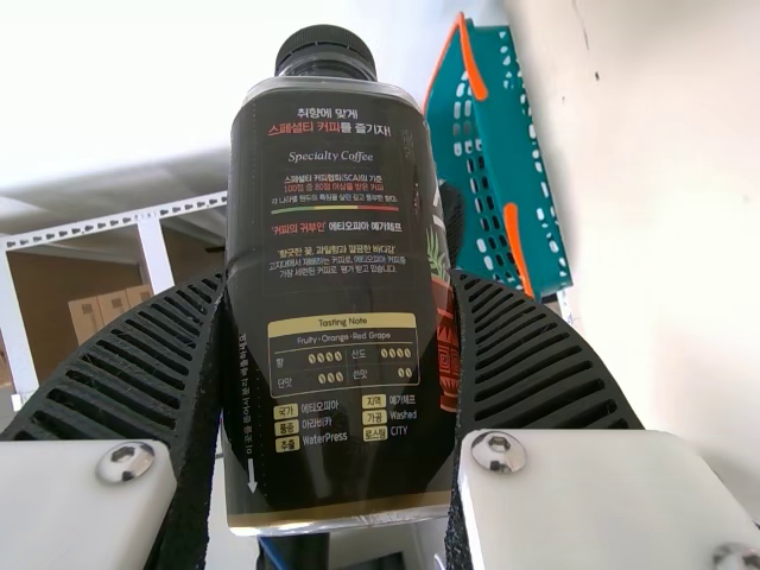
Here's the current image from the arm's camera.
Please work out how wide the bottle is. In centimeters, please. around 4.9 centimeters
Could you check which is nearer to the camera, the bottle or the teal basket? the bottle
